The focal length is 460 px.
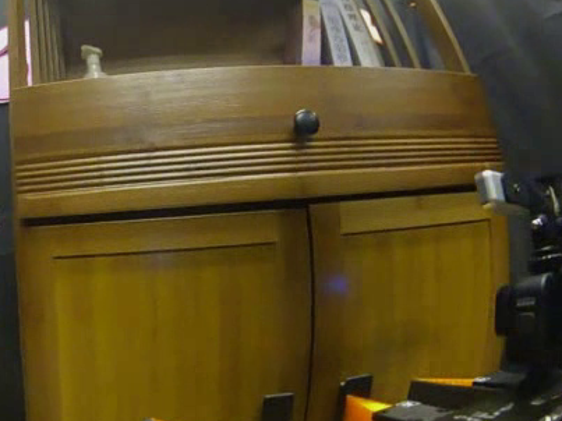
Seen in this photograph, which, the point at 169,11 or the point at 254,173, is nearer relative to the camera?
the point at 254,173

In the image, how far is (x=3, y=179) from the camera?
0.666m

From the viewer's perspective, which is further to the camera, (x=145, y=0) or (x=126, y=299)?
(x=145, y=0)

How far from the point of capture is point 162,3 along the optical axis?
31.46 inches

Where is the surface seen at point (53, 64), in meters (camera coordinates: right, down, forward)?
(-0.324, -0.263, 0.587)

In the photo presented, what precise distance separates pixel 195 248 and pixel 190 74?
0.184m

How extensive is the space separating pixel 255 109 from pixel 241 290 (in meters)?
0.186

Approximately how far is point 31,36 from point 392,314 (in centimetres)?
54.8

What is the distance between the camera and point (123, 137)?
1.207ft

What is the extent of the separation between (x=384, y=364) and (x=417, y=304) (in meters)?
0.077

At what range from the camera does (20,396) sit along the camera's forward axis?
623mm

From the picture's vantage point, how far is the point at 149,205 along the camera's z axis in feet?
1.195

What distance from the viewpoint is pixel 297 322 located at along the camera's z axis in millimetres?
414

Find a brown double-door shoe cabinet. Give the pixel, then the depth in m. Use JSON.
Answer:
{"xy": [246, 144], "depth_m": 0.403}

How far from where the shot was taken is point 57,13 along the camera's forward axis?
69.3cm

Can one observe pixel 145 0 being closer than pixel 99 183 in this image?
No

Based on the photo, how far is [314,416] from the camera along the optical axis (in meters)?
0.422

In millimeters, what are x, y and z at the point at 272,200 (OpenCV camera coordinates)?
(-8, -10, 408)
